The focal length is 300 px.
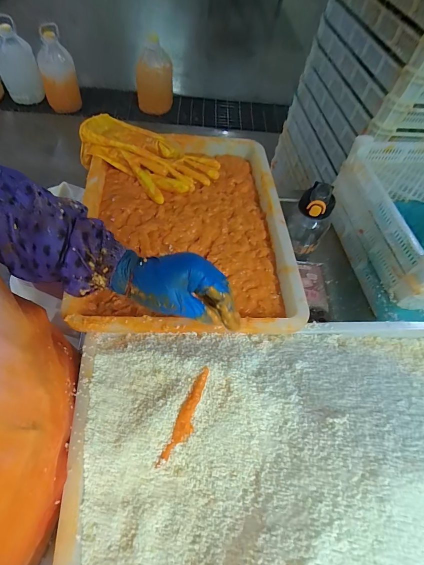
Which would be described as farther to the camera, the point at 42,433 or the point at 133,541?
the point at 133,541

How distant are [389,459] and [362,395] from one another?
8.3cm

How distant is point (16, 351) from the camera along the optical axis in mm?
245

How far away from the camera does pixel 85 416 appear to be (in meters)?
0.384

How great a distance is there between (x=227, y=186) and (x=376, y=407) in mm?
561

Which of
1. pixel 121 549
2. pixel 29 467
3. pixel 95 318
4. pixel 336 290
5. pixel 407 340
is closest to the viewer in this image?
pixel 29 467

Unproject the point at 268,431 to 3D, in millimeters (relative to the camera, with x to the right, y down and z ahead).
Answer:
(67, 187, 372)

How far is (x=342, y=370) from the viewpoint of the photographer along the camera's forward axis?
0.439m

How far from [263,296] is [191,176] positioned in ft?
1.173

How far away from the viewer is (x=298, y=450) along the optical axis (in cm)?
35.2

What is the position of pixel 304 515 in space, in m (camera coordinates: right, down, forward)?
(0.097, 0.253, 0.321)

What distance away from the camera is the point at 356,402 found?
383 millimetres

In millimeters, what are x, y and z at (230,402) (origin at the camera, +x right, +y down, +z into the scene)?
(21, 160, 390)

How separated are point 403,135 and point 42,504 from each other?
1383 millimetres

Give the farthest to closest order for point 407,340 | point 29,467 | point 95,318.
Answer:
point 407,340 → point 95,318 → point 29,467

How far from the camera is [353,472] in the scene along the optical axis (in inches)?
12.65

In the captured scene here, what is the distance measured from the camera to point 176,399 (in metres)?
0.390

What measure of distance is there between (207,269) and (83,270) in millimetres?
146

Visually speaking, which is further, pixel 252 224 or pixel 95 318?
pixel 252 224

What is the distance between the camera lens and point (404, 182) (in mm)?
932

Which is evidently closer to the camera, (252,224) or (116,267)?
(116,267)

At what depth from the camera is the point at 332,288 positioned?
30.61 inches

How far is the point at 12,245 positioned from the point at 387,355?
1.933 feet
